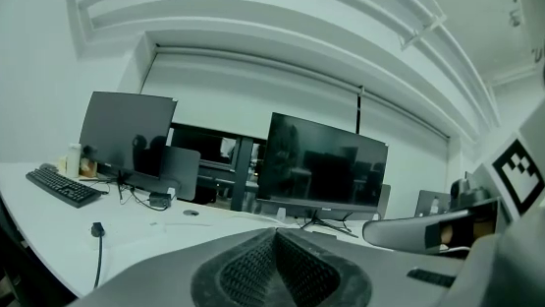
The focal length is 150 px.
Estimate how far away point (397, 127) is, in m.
1.144
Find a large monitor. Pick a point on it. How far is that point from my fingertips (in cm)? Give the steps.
Where the fingertips would meet: at (281, 225), depth ~ 11.0 cm
Large monitor: at (320, 167), depth ~ 58.5 cm
Ahead = object depth - fingertip depth = 58.5 - 11.0 = 47.5 cm
Right of the fingertips ~ 19.4 cm
Down from the fingertips ~ -1.3 cm
Distance = sqrt(ahead**2 + right**2 + down**2) = sqrt(47.5**2 + 19.4**2 + (-1.3)**2) = 51.3 cm
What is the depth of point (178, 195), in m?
0.626
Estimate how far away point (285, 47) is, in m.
0.843
